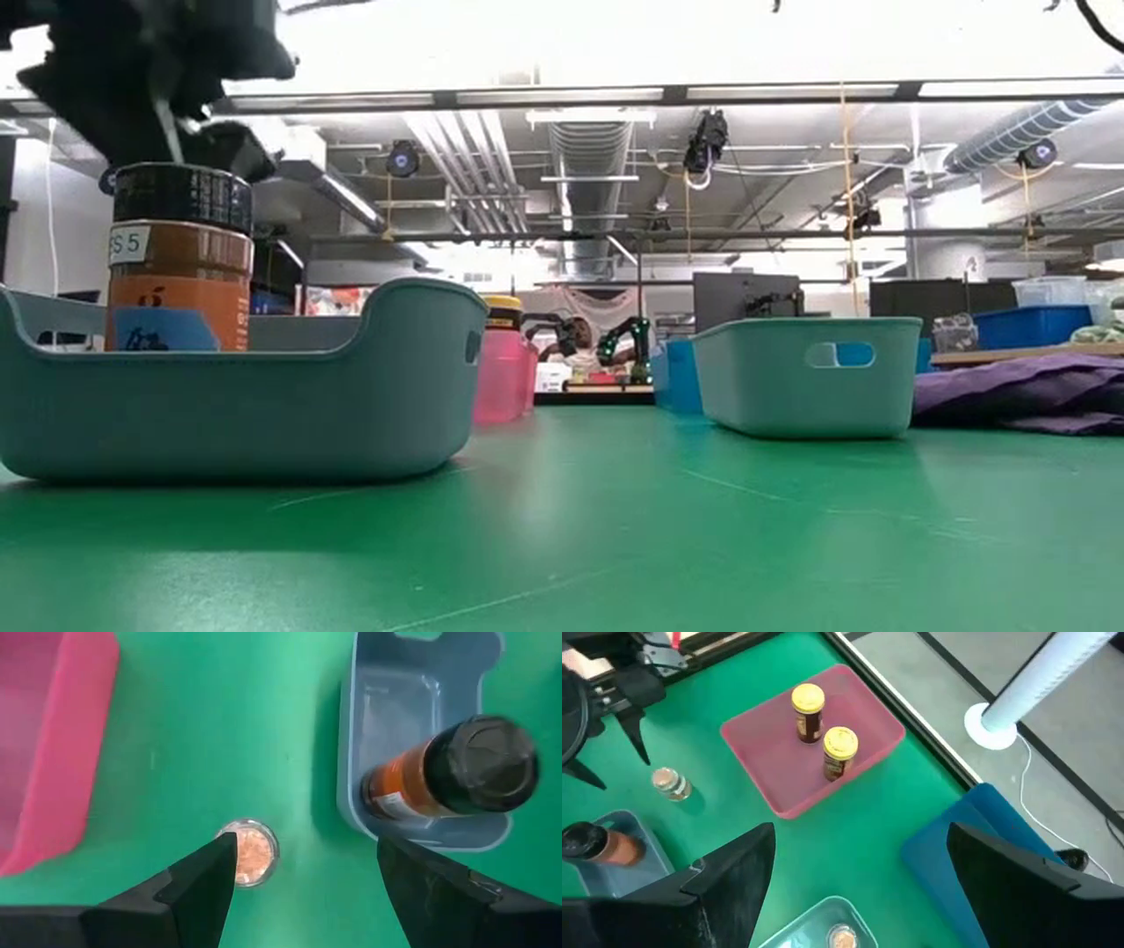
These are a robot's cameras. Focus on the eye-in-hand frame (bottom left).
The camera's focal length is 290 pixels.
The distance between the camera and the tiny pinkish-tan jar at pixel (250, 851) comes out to 0.16 meters.
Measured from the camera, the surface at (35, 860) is 0.15 meters away.
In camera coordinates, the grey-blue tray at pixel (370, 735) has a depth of 0.23 meters.
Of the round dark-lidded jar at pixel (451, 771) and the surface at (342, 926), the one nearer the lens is the round dark-lidded jar at pixel (451, 771).
